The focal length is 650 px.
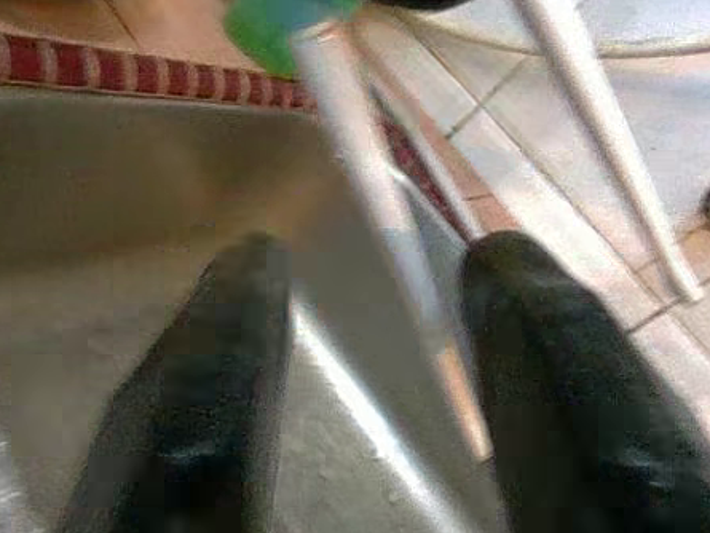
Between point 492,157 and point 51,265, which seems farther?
point 492,157

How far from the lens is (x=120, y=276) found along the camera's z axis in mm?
389

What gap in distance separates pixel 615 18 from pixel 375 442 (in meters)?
0.335

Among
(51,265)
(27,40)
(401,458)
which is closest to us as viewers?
(27,40)

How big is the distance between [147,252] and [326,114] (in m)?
0.343

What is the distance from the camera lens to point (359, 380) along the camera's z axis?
465 millimetres

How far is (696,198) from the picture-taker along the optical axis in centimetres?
42.5

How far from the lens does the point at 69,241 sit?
1.092 feet

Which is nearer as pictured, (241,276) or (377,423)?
(241,276)

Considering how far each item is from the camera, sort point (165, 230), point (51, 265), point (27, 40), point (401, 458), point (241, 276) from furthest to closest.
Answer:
point (401, 458) → point (165, 230) → point (51, 265) → point (27, 40) → point (241, 276)

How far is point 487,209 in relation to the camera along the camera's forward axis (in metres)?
0.463

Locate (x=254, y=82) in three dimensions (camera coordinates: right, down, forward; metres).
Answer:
(-0.057, -0.104, 0.349)

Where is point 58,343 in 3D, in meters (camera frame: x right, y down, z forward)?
(-0.168, 0.044, 0.354)

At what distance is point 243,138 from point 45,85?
0.461 feet

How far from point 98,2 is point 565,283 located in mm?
272

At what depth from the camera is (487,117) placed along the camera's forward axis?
48.5cm

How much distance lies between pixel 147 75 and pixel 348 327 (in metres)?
0.241

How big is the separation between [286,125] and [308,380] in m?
0.184

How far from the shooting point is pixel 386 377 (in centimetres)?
45.7

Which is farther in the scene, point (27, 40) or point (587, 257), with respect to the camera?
point (587, 257)

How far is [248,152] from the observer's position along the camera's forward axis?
1.246 ft

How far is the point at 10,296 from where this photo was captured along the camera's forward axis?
32.6 cm

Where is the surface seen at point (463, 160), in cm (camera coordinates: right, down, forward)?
(8.4, -8.3, 49.5)
